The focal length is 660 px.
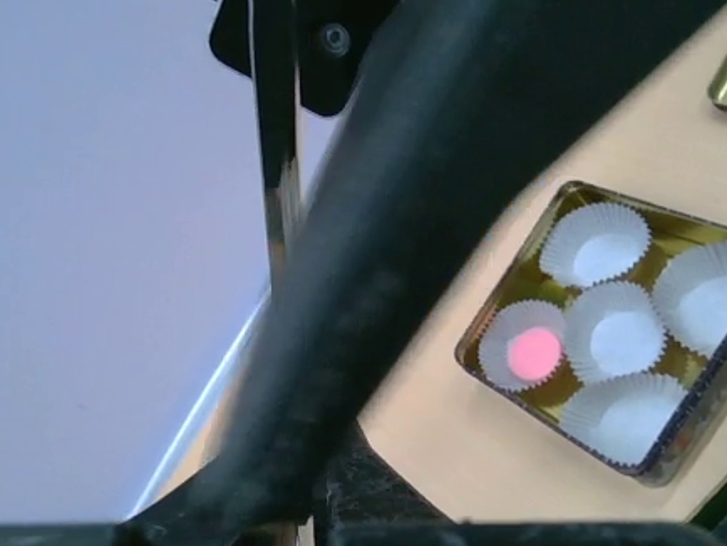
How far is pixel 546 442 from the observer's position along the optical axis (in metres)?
0.495

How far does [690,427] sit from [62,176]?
21.89 inches

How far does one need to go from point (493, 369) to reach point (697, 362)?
0.148 metres

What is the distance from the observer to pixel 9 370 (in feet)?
2.095

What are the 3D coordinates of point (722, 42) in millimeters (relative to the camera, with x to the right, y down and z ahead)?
(290, -185, 555)

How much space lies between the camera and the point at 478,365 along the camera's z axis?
20.74 inches

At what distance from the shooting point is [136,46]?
60.5 cm

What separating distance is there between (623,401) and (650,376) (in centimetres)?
2.4

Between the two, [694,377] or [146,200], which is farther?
[146,200]

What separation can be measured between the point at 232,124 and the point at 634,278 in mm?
422

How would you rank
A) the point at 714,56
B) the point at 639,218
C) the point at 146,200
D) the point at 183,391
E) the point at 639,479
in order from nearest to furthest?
the point at 639,479
the point at 639,218
the point at 714,56
the point at 146,200
the point at 183,391

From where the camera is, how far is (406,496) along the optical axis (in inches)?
3.29

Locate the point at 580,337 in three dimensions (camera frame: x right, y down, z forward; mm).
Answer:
(160, 48, 487)

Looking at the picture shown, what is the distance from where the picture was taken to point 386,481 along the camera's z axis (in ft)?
0.294

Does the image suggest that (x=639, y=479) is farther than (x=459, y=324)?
No

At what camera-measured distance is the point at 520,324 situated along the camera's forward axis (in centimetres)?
52.6

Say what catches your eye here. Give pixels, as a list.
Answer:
- tong blade (273,123)

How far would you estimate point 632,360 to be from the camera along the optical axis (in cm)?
45.4
